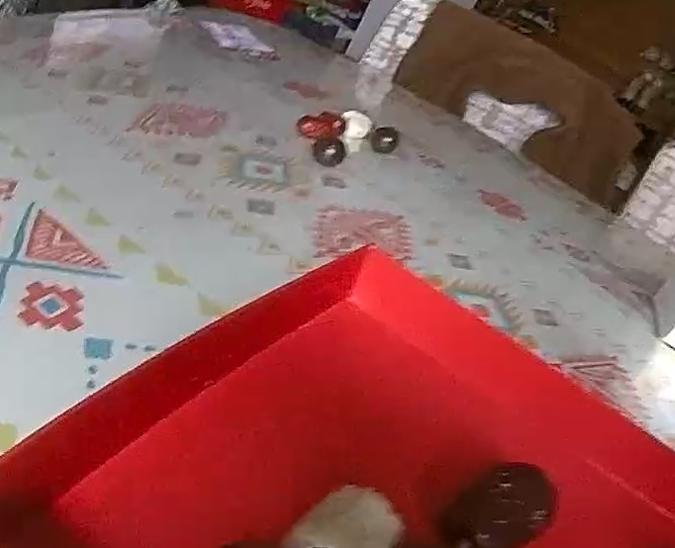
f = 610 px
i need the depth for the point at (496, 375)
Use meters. 0.286
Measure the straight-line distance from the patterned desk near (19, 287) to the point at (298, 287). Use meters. 0.130
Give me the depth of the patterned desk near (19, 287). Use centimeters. 25.1
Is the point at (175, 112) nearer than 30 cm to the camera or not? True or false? False
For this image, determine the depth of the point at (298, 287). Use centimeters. 26.3
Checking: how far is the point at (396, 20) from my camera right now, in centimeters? 98.0
